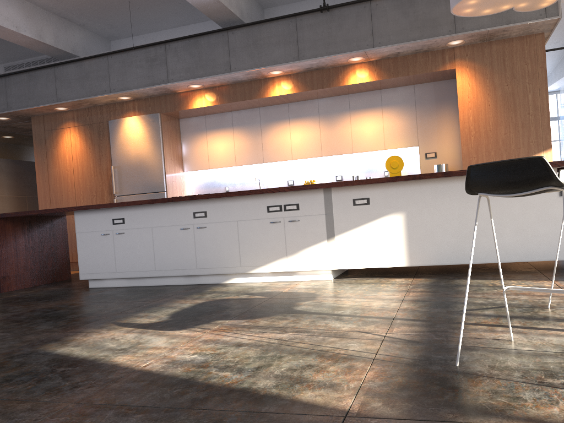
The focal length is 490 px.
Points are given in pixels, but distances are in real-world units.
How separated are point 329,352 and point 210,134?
6320 millimetres

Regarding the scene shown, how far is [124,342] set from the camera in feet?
9.44

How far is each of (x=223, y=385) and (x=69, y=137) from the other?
296 inches

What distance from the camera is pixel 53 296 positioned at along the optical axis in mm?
5216

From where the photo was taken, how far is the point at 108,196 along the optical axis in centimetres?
807

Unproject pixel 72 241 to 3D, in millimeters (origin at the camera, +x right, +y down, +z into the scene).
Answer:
(-3910, 329, 8299)

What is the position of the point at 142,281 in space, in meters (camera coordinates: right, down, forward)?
(-1.81, 0.67, 5.54)

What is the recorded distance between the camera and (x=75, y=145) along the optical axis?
8214 mm

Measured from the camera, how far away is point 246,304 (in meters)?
3.83

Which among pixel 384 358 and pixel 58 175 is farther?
pixel 58 175

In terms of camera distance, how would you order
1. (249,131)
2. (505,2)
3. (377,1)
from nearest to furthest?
(505,2) → (377,1) → (249,131)

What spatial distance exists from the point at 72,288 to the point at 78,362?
369 centimetres

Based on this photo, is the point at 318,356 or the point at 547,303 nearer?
the point at 318,356

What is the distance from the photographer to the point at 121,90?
7343mm

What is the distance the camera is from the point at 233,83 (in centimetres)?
734

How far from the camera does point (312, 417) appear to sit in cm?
162

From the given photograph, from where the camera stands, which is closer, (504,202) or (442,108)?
(504,202)

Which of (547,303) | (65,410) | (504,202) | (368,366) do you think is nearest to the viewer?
(65,410)

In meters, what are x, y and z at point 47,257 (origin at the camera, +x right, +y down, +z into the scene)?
(-3.47, 0.48, 6.62)

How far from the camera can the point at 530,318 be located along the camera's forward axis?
2722 mm

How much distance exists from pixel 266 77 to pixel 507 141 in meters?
3.47

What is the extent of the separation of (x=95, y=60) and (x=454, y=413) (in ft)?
24.9

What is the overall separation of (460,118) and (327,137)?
6.59ft
